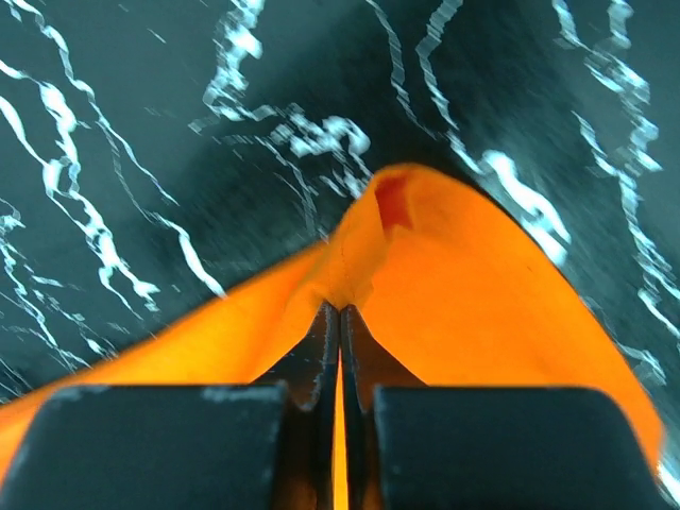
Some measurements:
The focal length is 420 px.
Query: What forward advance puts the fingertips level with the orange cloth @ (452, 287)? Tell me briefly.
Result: 26 mm or so.
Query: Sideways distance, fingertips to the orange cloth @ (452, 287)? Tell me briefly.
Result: It's 49 mm to the right.
